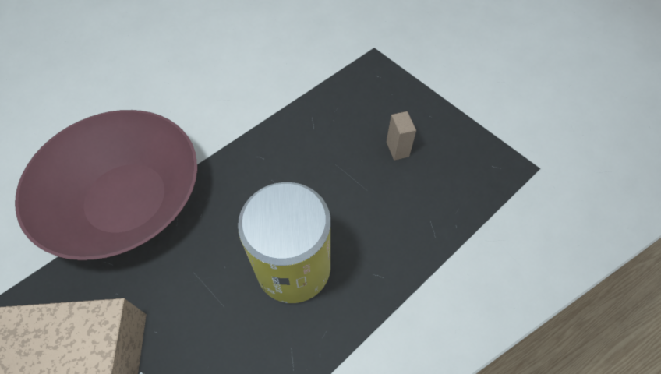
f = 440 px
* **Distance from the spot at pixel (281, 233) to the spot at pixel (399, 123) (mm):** 202 mm
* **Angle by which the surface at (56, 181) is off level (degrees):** 42°
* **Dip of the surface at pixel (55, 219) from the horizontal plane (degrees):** 41°
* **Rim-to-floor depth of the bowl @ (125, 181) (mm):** 41 mm
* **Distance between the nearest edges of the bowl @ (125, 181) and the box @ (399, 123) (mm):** 212 mm
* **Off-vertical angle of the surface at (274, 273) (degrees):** 0°
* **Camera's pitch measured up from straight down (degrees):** 31°
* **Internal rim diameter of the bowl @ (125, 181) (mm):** 170 mm
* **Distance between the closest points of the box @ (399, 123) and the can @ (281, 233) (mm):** 135 mm
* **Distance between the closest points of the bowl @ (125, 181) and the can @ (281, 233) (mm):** 77 mm
